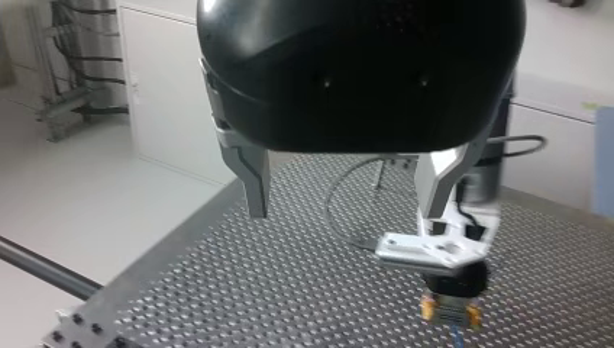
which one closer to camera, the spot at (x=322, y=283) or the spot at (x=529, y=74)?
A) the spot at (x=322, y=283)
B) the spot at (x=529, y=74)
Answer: A
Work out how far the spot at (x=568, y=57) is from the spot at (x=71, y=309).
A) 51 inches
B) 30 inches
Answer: A
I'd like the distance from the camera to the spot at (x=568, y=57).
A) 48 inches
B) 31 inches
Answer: A
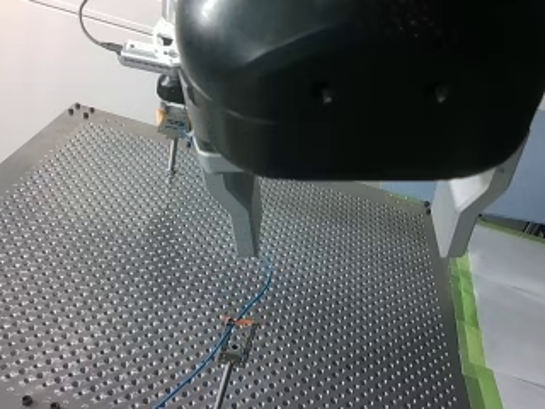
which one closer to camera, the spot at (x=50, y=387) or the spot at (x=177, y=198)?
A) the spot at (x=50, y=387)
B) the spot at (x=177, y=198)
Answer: A
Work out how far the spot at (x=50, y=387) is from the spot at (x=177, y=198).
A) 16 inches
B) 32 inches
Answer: A
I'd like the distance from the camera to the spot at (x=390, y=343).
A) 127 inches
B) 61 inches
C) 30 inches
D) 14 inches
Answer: C
